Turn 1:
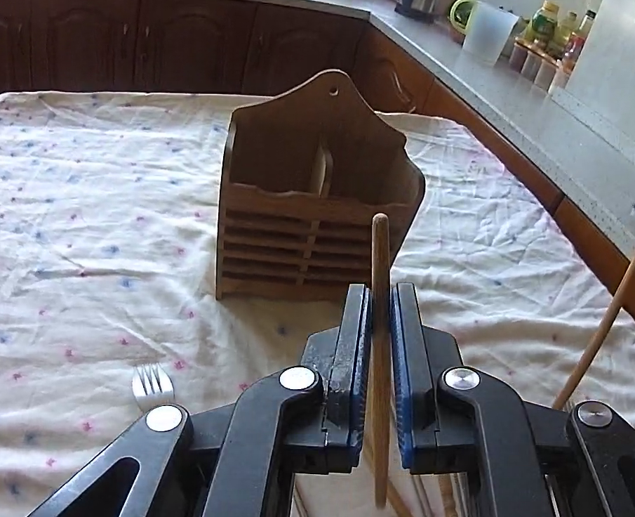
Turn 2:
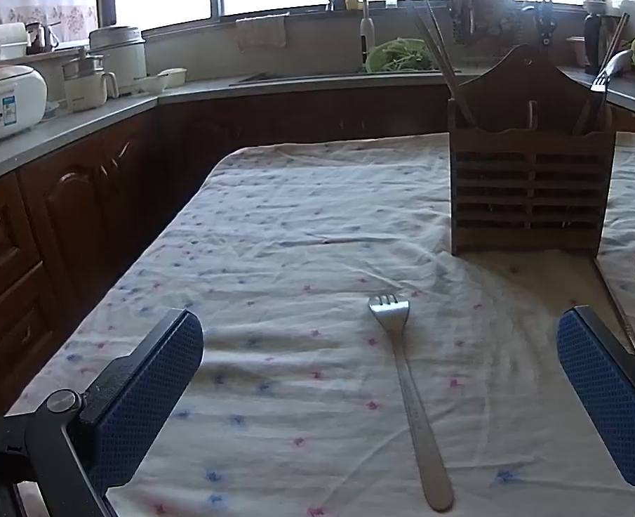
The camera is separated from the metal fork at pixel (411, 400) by 24.1 centimetres.
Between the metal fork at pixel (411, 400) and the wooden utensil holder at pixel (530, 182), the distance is 21.2 centimetres.
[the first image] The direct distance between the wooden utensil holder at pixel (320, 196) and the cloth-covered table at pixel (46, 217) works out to 28.4 centimetres.
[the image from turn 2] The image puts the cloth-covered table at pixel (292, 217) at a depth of 49.0 centimetres.
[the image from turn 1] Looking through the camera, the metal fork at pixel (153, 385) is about 28.3 centimetres away.
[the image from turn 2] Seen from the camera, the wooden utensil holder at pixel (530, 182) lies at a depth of 32.9 centimetres.
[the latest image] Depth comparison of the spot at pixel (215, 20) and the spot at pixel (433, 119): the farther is the spot at pixel (215, 20).
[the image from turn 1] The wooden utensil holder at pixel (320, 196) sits 30.0 centimetres from the camera.
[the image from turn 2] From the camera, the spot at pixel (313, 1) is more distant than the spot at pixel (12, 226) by 101.2 centimetres.
